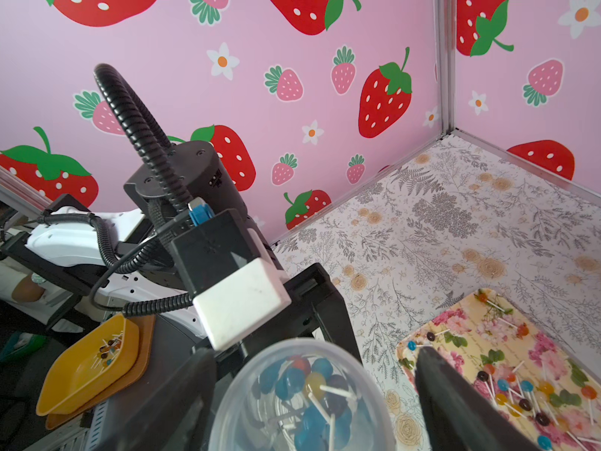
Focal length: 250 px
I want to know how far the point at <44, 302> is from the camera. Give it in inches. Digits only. 46.7
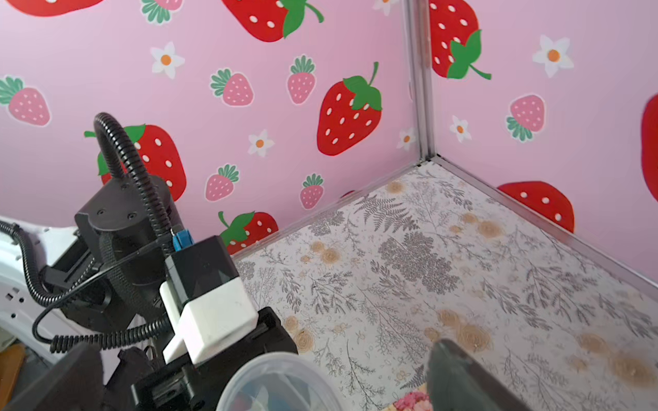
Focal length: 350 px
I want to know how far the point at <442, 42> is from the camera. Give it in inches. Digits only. 30.2
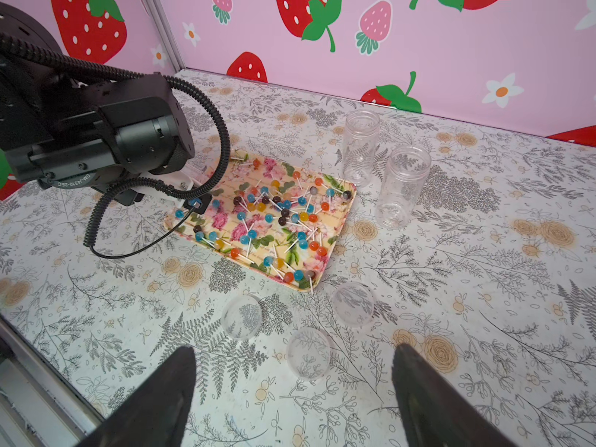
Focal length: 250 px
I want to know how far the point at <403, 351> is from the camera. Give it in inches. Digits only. 3.6
